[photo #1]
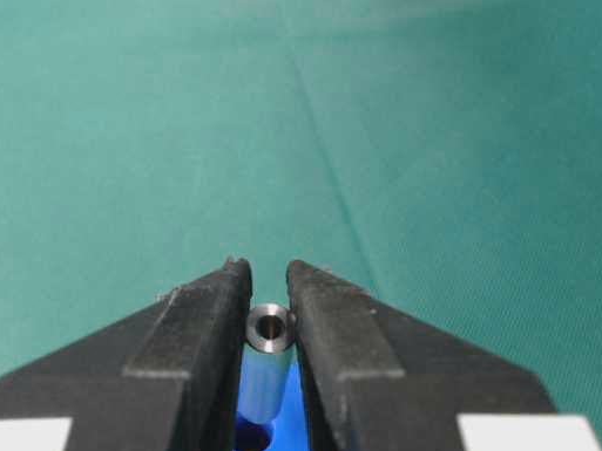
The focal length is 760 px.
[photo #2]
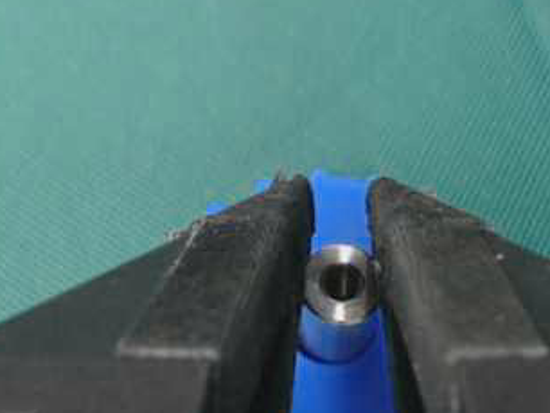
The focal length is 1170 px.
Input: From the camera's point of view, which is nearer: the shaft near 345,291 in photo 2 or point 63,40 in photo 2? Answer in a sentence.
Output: Weighing the shaft near 345,291 in photo 2 against point 63,40 in photo 2 for camera distance, the nearer is the shaft near 345,291 in photo 2.
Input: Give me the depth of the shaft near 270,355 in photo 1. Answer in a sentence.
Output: The camera depth at the shaft near 270,355 in photo 1 is 135mm.
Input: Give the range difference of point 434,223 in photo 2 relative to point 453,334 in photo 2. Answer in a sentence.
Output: Behind point 453,334 in photo 2, at a greater camera distance, sits point 434,223 in photo 2, by 35mm.
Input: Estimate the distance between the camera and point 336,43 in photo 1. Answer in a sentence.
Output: The picture puts point 336,43 in photo 1 at a depth of 358mm.
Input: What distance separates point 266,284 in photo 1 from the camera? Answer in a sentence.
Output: Measured from the camera, point 266,284 in photo 1 is 286mm away.
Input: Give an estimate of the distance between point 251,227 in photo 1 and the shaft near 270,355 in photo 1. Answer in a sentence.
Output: The segment joining point 251,227 in photo 1 and the shaft near 270,355 in photo 1 has a length of 166mm.
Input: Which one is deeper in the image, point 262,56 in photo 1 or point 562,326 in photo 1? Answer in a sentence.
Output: Checking point 562,326 in photo 1 against point 262,56 in photo 1, the farther from the camera turns out to be point 262,56 in photo 1.
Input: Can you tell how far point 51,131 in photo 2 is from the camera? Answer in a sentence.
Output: The camera depth at point 51,131 in photo 2 is 240mm.
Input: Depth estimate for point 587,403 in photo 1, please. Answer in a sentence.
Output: The distance between the lens and point 587,403 in photo 1 is 271mm.
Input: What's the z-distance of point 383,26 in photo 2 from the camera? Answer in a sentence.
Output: The camera depth at point 383,26 in photo 2 is 250mm.
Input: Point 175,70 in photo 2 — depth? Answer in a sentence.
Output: Seen from the camera, point 175,70 in photo 2 lies at a depth of 246mm.
